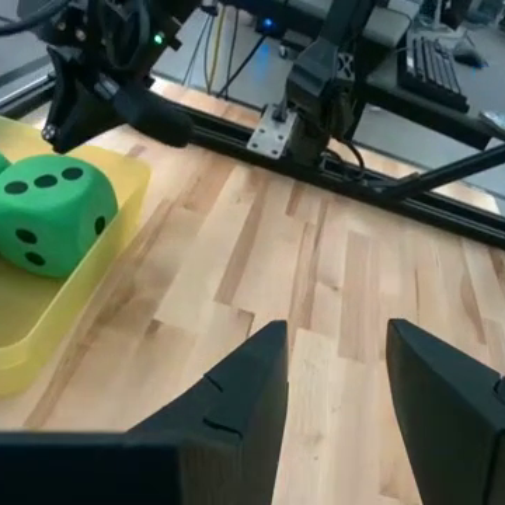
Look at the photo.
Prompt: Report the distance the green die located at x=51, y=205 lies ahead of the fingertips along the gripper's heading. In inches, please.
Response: About 9.6 inches.

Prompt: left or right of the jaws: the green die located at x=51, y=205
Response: Left, no doubt.

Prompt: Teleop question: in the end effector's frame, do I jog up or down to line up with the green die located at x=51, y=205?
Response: You'd move down.

